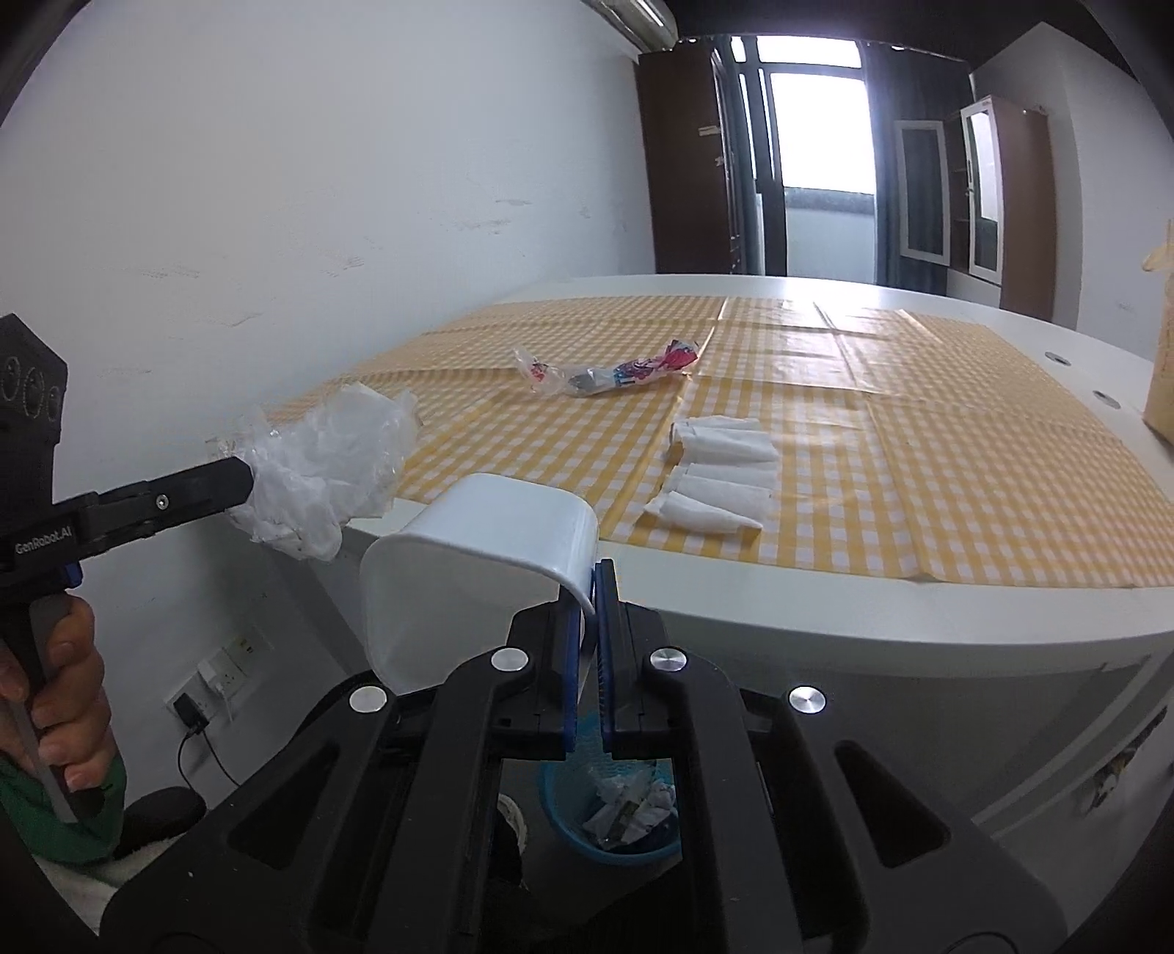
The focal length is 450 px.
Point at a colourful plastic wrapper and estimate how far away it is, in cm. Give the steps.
Position in the image: (577, 379)
Edges: (521, 373), (690, 365)
Size in pixels = √((690 - 521)² + (373 - 365)²) = 169 px
Real size ≈ 17.1 cm
Depth = focal length · real size / size in pixels = 450 · 17.1 / 169 = 45.5 cm
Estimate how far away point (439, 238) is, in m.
0.926
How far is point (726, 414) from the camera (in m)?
0.389
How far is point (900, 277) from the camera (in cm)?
248.1
